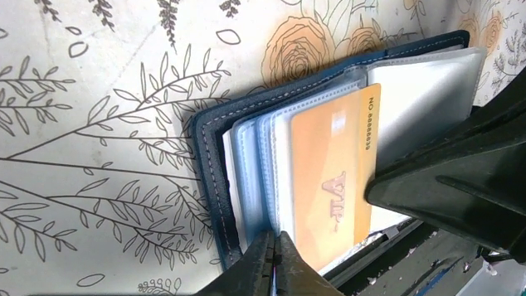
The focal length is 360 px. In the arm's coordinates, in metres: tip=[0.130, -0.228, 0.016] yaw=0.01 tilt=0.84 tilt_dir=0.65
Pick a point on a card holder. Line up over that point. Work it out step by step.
Card holder: pixel (213, 120)
Where the gripper would land: (259, 230)
Gap right in the picture ≈ -0.021 m
Gap up in the picture ≈ 0.052 m
Picture right, in the arm's axes = (cos(yaw), sin(yaw)) = (cos(0.01), sin(0.01)) = (1.000, 0.010)
Picture up, in the arm's axes = (-sin(yaw), cos(yaw)) = (-0.010, 1.000)
Move = gap right × picture right + gap up × picture up = -0.021 × (1.000, 0.010) + 0.052 × (-0.010, 1.000) = (-0.022, 0.052) m
Goal = tip + move = (0.130, -0.228) + (-0.022, 0.052) = (0.108, -0.176) m
Distance to move = √((-0.022)² + 0.052²) = 0.056 m
Lined up already (within 0.02 m)? 0.056 ≥ 0.02, so no
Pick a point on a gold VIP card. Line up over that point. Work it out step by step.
Gold VIP card: pixel (336, 127)
Where the gripper would land: (259, 230)
Gap right in the picture ≈ 0.029 m
Gap up in the picture ≈ 0.044 m
Picture right, in the arm's axes = (cos(yaw), sin(yaw)) = (cos(0.01), sin(0.01)) = (1.000, 0.010)
Picture up, in the arm's axes = (-sin(yaw), cos(yaw)) = (-0.010, 1.000)
Move = gap right × picture right + gap up × picture up = 0.029 × (1.000, 0.010) + 0.044 × (-0.010, 1.000) = (0.029, 0.044) m
Goal = tip + move = (0.130, -0.228) + (0.029, 0.044) = (0.159, -0.184) m
Distance to move = √(0.029² + 0.044²) = 0.053 m
Lined up already (within 0.02 m)? 0.053 ≥ 0.02, so no
